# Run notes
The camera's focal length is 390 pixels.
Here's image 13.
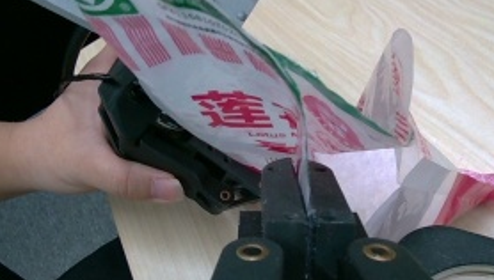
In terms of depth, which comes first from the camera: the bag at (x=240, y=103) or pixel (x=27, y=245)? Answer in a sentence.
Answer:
In the comparison between the bag at (x=240, y=103) and pixel (x=27, y=245), the closer to the camera is the bag at (x=240, y=103).
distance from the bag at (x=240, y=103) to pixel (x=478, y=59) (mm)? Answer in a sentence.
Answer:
The distance separating the bag at (x=240, y=103) and pixel (x=478, y=59) is roughly 207 millimetres.
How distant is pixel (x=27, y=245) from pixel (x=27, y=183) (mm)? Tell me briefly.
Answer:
The 3D distance between pixel (x=27, y=183) and pixel (x=27, y=245) comes to 1085 millimetres.
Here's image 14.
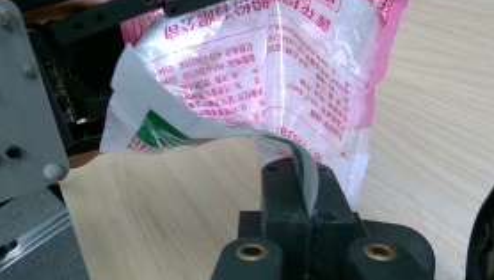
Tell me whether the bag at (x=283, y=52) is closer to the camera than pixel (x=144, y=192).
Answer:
yep
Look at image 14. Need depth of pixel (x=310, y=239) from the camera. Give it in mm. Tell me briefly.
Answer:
From the lens, pixel (x=310, y=239) is about 81 millimetres away.
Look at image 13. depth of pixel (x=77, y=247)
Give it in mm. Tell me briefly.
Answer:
Pixel (x=77, y=247) sits 1088 millimetres from the camera.
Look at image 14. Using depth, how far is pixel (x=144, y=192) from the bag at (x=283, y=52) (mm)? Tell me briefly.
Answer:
Straight-line distance, pixel (x=144, y=192) to the bag at (x=283, y=52): 246 millimetres.
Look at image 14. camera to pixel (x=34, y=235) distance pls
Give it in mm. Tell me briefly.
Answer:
Pixel (x=34, y=235) is at a depth of 1332 millimetres.
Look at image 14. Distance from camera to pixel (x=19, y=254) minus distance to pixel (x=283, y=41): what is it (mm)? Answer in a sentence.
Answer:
Seen from the camera, pixel (x=19, y=254) lies further off than pixel (x=283, y=41) by about 1135 millimetres.
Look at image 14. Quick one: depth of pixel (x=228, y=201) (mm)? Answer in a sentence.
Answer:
Seen from the camera, pixel (x=228, y=201) lies at a depth of 319 millimetres.
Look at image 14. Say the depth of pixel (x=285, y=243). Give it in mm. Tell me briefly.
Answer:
The distance from the camera to pixel (x=285, y=243) is 81 millimetres.
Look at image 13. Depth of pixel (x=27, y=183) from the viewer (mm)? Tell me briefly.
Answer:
In camera coordinates, pixel (x=27, y=183) has a depth of 246 millimetres.
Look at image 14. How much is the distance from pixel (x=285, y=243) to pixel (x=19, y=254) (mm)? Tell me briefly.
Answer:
The distance from pixel (x=285, y=243) to pixel (x=19, y=254) is 1484 millimetres.
